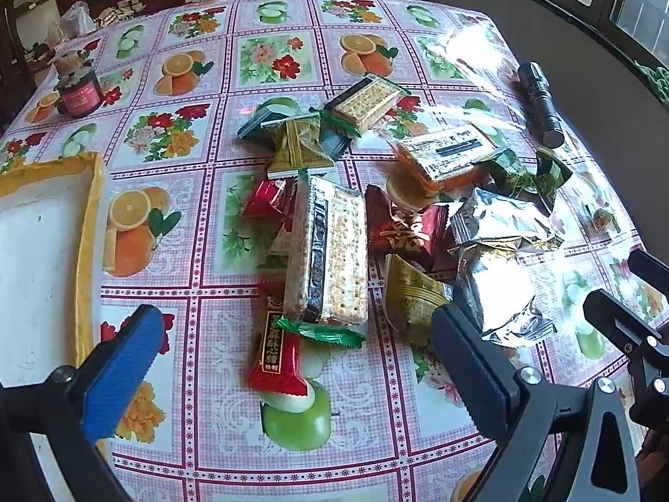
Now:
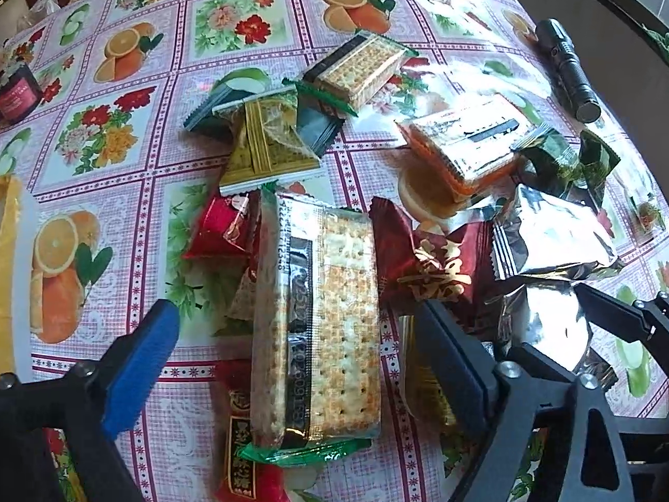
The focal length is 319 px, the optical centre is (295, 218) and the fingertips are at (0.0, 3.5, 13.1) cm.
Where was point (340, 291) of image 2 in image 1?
[344, 232]
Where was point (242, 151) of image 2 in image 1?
[283, 152]
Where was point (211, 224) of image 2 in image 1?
[260, 196]
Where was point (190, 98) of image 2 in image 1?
[239, 115]
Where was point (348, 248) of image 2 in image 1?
[349, 209]
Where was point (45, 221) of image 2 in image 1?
[119, 192]
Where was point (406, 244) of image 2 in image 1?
[387, 212]
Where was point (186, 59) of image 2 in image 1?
[234, 85]
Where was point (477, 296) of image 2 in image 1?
[436, 250]
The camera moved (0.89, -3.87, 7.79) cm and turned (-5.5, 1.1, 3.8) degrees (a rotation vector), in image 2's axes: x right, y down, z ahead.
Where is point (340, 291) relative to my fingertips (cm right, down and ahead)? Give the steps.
Same point in image 1: (344, 232)
Lens distortion: small
Corrected for the turn = (344, 232) rotated by (5.5, -1.1, -3.8) degrees = (338, 198)
Parallax in y = 198 - 291 = -93 px
Pixels from centre = 198 - 218 = -20 px
Depth = (focal length · move down - pixels from centre · move ahead) / parallax = (319 · (-3.87) - (-20) · 7.79) / (-93) = (-1234.53 - (-155.8)) / (-93) = -1078.73 / (-93) = 11.6 cm
Right of the camera = (x - centre x) · depth / focal length = (340 - 295) · 11.6 / 319 = 1.6 cm
Down from the camera = (y - centre y) · depth / focal length = (291 - 218) · 11.6 / 319 = 2.7 cm
From the fingertips = (right, down, depth) - fingertips = (1.6, 2.7, 11.6) - (0.0, 3.5, 13.1) = (1.6, -0.8, -1.5) cm
Would the fingertips close on that exact spot? maybe
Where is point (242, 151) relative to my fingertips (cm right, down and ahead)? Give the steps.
Same point in image 1: (283, 152)
Lens distortion: small
Corrected for the turn = (283, 152) rotated by (5.5, -1.1, -3.8) degrees = (271, 120)
Parallax in y = 120 - 151 = -31 px
Pixels from centre = 120 - 218 = -98 px
Depth = (focal length · move down - pixels from centre · move ahead) / parallax = (319 · (-3.87) - (-98) · 7.79) / (-31) = (-1234.53 - (-763.42)) / (-31) = -471.11 / (-31) = 15.2 cm
Right of the camera = (x - centre x) · depth / focal length = (242 - 295) · 15.2 / 319 = -2.5 cm
Down from the camera = (y - centre y) · depth / focal length = (151 - 218) · 15.2 / 319 = -3.2 cm
From the fingertips = (right, down, depth) - fingertips = (-2.5, -3.2, 15.2) - (0.0, 3.5, 13.1) = (-2.5, -6.7, 2.1) cm
Would the fingertips close on that exact spot? no
